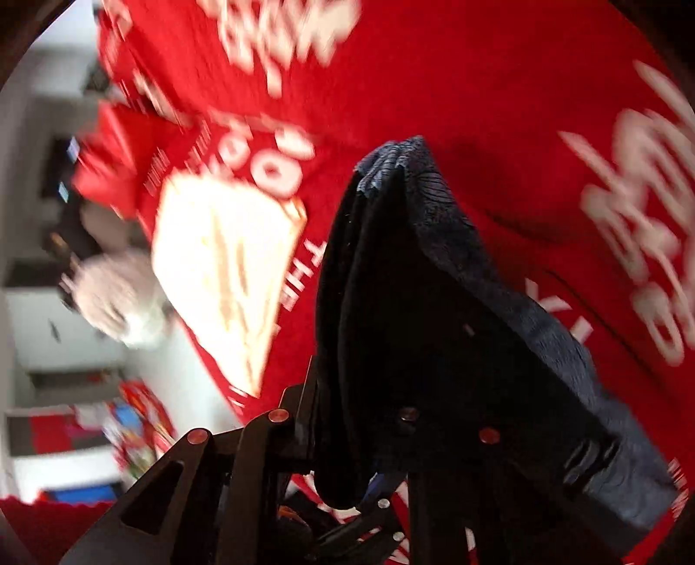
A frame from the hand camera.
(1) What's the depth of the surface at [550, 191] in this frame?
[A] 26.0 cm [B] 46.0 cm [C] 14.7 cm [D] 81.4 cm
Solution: C
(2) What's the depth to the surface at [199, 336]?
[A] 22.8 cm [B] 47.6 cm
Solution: B
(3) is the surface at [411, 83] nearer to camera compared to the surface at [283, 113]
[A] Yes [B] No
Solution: A
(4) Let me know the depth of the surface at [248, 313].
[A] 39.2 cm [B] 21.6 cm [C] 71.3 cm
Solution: A
